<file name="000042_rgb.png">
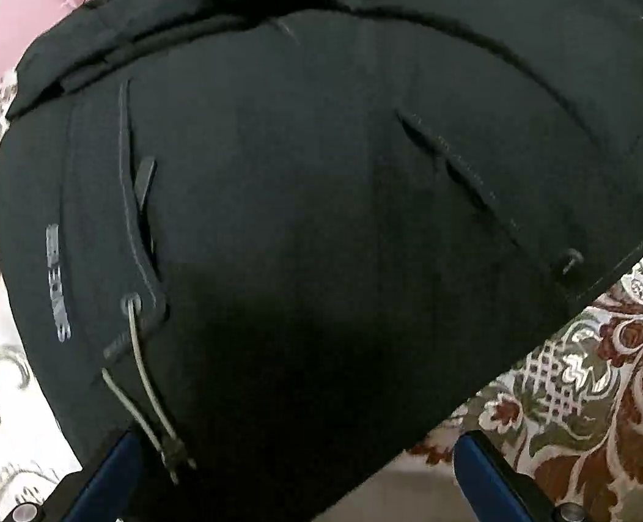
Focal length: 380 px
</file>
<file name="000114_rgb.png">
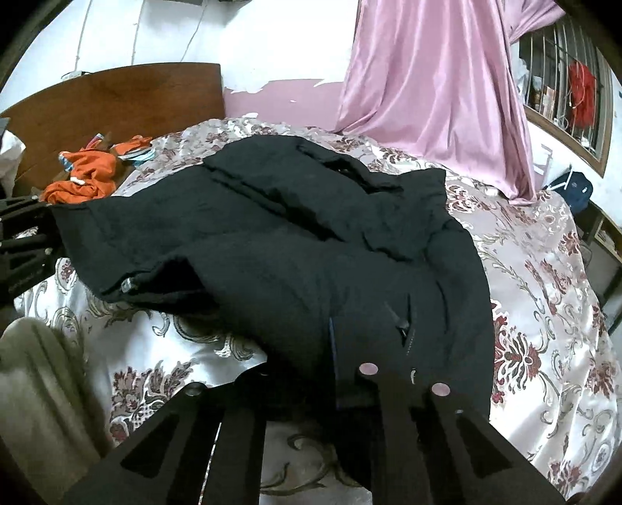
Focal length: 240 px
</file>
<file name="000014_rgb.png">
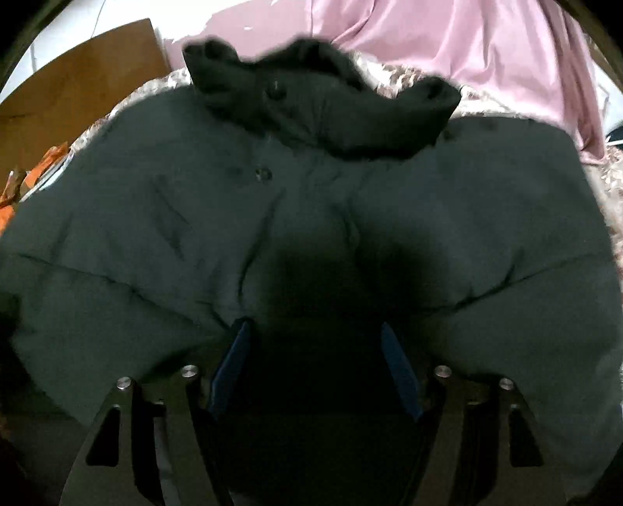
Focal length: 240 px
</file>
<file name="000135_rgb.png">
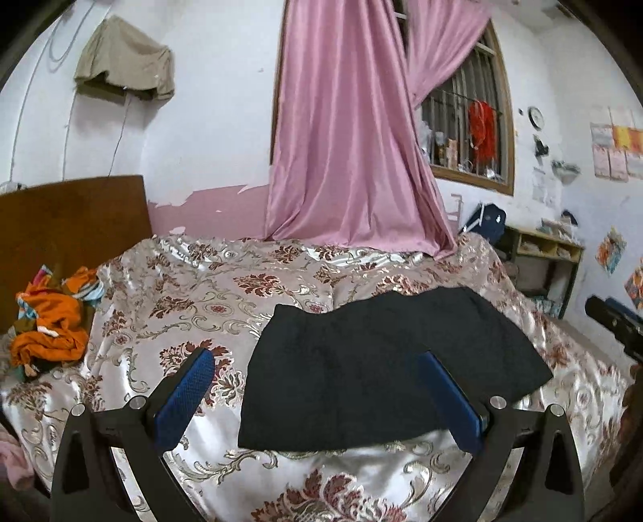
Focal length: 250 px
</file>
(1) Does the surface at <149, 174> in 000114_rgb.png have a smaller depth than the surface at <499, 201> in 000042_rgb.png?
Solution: No.
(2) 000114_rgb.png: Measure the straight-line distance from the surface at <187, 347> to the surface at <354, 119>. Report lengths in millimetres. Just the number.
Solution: 1244
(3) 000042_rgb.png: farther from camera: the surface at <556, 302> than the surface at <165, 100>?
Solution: No.
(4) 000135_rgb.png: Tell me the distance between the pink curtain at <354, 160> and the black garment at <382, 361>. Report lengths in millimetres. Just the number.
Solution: 1242
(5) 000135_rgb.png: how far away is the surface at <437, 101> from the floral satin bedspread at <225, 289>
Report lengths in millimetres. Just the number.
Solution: 1746
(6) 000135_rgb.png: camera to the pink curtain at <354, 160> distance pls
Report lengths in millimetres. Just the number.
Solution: 1283
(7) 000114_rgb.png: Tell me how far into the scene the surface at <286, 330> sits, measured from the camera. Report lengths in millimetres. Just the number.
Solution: 120
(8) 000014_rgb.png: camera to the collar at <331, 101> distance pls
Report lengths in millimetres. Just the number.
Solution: 140
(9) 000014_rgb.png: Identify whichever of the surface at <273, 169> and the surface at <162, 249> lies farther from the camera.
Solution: surface at <273, 169>
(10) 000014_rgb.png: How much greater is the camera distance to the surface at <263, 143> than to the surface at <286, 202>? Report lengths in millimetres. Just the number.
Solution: 27
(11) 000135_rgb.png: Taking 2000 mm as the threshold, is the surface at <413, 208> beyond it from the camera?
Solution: No.
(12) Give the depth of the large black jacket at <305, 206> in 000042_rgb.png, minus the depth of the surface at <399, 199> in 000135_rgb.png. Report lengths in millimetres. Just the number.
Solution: -1144
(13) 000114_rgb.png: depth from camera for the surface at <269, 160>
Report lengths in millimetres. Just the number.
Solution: 433
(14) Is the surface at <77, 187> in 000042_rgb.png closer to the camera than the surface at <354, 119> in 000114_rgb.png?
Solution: Yes.
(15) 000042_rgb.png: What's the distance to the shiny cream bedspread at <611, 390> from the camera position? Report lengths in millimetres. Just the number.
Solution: 129
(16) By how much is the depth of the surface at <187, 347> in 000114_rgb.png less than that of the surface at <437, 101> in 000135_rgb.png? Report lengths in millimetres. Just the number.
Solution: 1014
